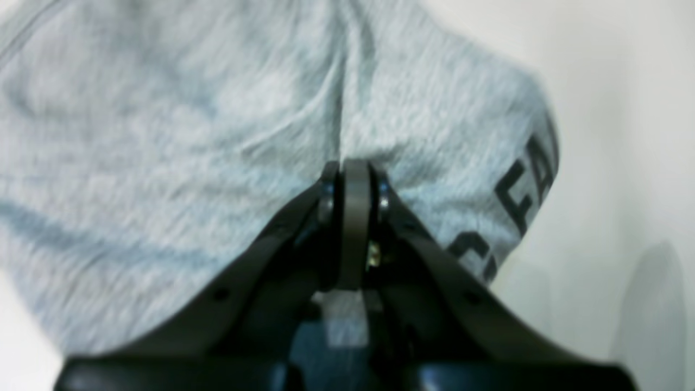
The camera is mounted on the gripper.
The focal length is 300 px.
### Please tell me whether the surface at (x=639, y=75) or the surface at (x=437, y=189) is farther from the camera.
When the surface at (x=639, y=75) and the surface at (x=437, y=189) are compared by camera distance, the farther is the surface at (x=639, y=75).

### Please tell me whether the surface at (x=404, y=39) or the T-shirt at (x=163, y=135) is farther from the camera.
When the surface at (x=404, y=39) and the T-shirt at (x=163, y=135) are compared by camera distance, the farther is the surface at (x=404, y=39).

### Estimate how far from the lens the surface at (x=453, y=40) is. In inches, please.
The camera sees the surface at (x=453, y=40) at a depth of 5.9in.

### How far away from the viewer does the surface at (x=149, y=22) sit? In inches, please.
The surface at (x=149, y=22) is at a depth of 5.3in.

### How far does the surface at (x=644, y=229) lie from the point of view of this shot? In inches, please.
Looking through the camera, the surface at (x=644, y=229) is about 5.3in away.

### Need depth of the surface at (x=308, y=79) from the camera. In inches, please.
From the lens, the surface at (x=308, y=79) is about 5.4in away.

